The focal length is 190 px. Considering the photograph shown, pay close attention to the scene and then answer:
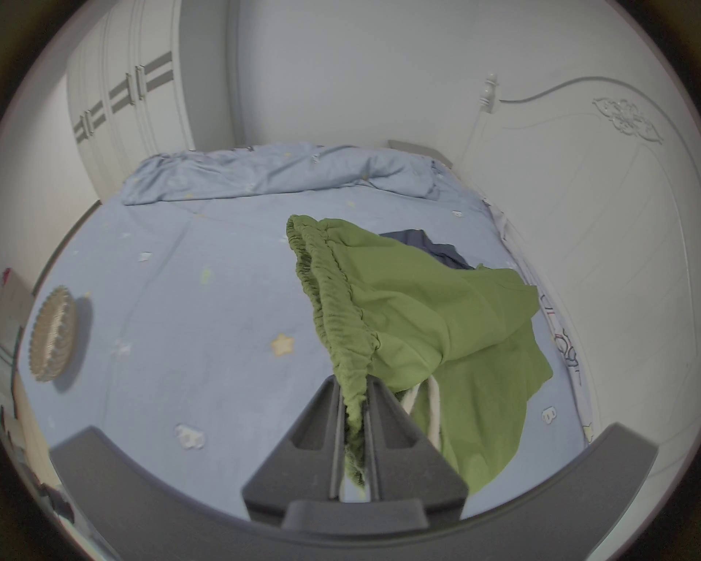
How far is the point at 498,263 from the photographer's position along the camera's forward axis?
1.475 ft

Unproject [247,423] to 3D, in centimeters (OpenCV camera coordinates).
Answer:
(-13.5, 18.8, 19.4)

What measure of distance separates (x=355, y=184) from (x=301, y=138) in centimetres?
100.9

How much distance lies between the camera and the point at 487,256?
1.507 feet

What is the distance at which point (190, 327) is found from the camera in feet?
0.844

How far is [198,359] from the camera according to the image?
23.0 cm

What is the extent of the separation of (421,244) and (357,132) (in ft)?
4.032

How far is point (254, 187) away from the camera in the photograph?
50.3 centimetres

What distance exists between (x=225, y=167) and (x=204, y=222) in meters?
0.259

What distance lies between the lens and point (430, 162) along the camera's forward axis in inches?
28.08

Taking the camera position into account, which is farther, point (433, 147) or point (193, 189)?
point (433, 147)

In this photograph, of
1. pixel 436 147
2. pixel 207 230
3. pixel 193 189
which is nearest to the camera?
pixel 207 230

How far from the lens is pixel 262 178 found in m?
0.507

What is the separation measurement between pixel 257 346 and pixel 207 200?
1.721 ft

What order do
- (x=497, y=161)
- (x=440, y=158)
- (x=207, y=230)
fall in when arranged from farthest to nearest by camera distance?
(x=440, y=158)
(x=497, y=161)
(x=207, y=230)

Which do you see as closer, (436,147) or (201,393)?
(201,393)

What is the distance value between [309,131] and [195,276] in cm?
135.6

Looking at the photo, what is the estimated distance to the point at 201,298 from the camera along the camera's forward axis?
292mm

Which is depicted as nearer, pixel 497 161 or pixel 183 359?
pixel 183 359

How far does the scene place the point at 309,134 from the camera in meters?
1.165

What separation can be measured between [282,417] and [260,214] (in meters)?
0.453

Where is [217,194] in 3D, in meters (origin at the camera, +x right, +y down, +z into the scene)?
(-0.426, -0.276, 0.498)

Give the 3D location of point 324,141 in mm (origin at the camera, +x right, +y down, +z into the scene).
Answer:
(-195, -1030, 1205)
